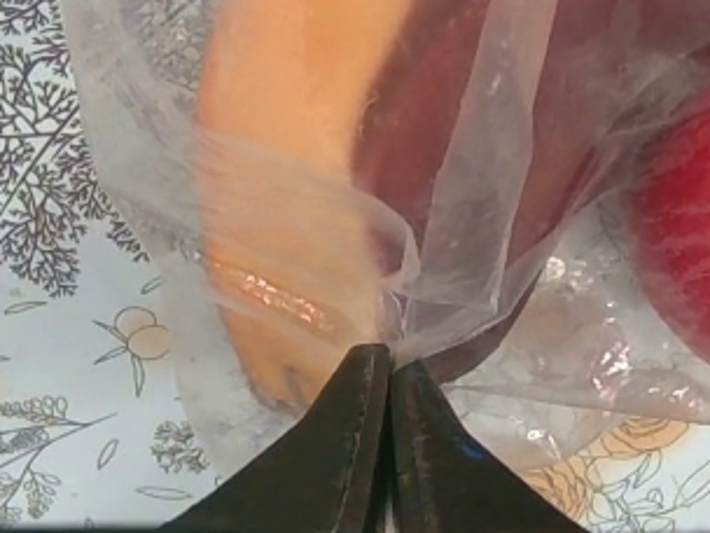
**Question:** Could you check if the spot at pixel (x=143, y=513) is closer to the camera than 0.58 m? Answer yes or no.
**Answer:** Yes

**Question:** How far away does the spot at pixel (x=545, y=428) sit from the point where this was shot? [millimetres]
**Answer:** About 228 mm

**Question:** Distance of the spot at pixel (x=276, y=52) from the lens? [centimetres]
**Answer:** About 16.3 cm

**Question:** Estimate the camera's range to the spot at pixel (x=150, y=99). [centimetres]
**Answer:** About 18.4 cm

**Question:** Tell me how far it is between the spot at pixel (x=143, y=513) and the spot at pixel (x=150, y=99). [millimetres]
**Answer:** About 116 mm

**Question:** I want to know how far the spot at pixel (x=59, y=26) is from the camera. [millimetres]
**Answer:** About 180 mm

